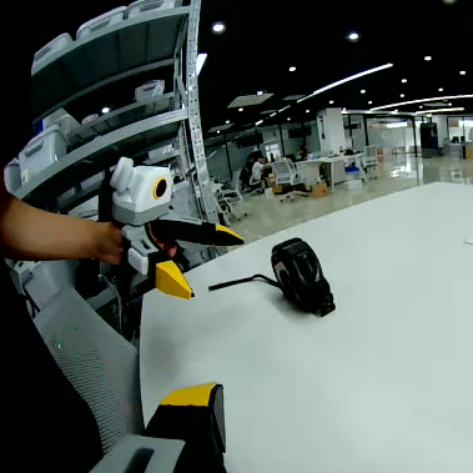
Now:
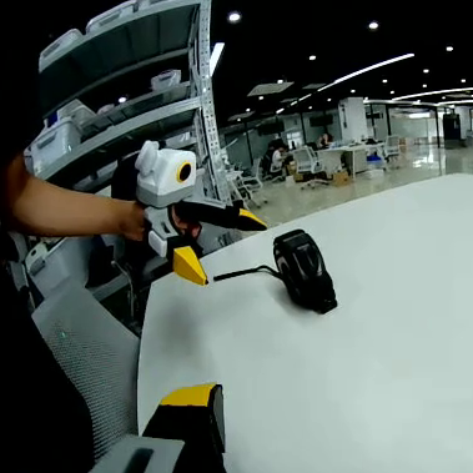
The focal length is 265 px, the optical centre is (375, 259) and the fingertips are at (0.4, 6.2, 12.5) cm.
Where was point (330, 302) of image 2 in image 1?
[329, 305]
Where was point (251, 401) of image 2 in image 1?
[249, 405]
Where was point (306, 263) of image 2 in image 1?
[305, 269]
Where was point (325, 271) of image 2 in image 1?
[322, 277]
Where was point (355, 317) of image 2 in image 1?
[351, 322]
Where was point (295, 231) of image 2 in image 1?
[293, 239]
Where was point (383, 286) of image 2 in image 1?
[377, 290]
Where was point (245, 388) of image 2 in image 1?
[243, 393]
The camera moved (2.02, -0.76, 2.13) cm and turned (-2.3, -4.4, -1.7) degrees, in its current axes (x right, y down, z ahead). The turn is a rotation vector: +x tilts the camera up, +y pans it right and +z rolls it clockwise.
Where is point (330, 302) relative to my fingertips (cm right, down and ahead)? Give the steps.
Same point in image 1: (329, 305)
Lens distortion: small
Corrected for the turn = (329, 305) rotated by (2.3, 4.4, 1.7) degrees = (349, 293)
Shift in x = 349 − 330 = 19 px
Pixels from centre = 349 − 375 = -26 px
Depth = (focal length × move right − pixels from centre × move ahead) ÷ shift = (265 × 2.02 − (-26) × 2.13) ÷ 19 = (535.3 − (-55.38)) ÷ 19 = 590.68 ÷ 19 = 31.1 cm
Right of the camera ≈ -5.3 cm
Down from the camera ≈ 5.2 cm
From the fingertips = (right, down, depth) − fingertips = (-5.3, 5.2, 31.1) − (0.4, 6.2, 12.5) = (-5.7, -1.0, 18.6) cm
Between the fingers? no
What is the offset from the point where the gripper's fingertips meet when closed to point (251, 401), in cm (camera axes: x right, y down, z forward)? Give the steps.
Same point in image 1: (249, 405)
Lens distortion: too large to triangulate
Depth ≈ 19.1 cm
Right of the camera ≈ -10.9 cm
Down from the camera ≈ 12.5 cm
From the fingertips = (right, down, depth) − fingertips = (-10.9, 12.5, 19.1) − (0.4, 6.2, 12.5) = (-11.3, 6.3, 6.6) cm
Between the fingers? no
